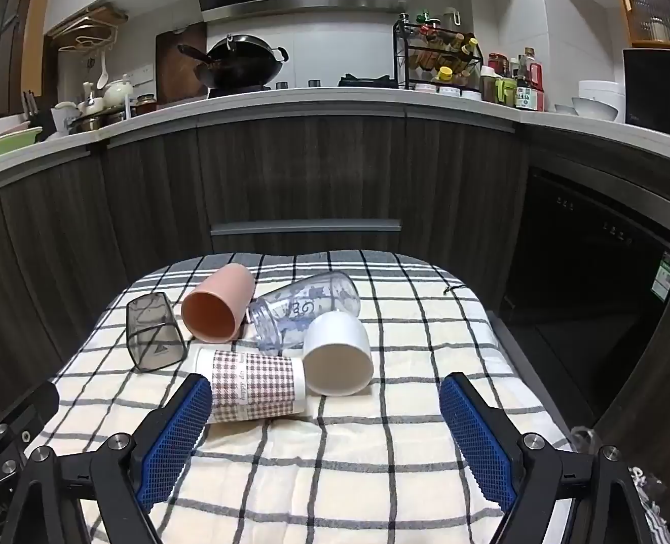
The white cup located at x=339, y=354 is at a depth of twenty-seven centimetres.
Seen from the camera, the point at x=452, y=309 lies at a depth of forty-two centimetres.
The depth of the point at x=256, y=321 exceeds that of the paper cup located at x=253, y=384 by nine centimetres.
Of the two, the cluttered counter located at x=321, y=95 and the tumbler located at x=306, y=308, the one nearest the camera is the tumbler.
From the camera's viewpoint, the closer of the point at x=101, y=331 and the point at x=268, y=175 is the point at x=101, y=331.
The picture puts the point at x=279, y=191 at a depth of eighty-eight centimetres.
